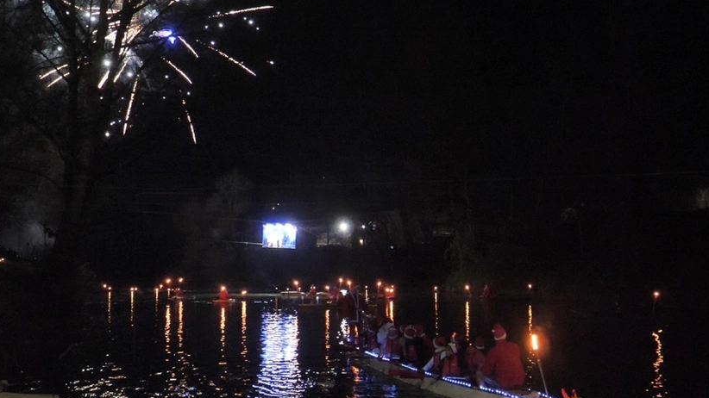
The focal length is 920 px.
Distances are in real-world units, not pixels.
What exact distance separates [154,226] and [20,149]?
135 feet

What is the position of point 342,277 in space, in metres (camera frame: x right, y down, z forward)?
(-1.01, 6.79, 78.86)

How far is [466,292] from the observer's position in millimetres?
64949

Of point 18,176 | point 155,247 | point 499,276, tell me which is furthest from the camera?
point 155,247

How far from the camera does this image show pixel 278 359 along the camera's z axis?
1131 inches

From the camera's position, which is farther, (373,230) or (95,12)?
(373,230)

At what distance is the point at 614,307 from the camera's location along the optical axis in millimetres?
52126

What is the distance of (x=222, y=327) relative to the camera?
40.0 m

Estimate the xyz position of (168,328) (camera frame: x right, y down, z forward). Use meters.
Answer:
(-8.04, 5.62, 39.52)

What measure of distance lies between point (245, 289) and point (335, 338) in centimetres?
3846

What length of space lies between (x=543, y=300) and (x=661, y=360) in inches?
1206

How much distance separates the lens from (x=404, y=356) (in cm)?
2499

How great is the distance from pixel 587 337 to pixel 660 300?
58.7 ft

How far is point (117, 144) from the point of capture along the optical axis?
2874 cm

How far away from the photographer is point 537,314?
48.6 meters

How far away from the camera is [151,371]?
25932 mm

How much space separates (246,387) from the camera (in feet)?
76.3

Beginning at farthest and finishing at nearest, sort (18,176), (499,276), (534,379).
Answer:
(499,276) > (18,176) > (534,379)

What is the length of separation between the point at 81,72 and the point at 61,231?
490cm

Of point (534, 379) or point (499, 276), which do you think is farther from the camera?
point (499, 276)

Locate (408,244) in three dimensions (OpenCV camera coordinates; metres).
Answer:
(4.46, 3.76, 76.08)

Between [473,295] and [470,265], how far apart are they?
2780mm

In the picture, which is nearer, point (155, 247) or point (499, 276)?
point (499, 276)
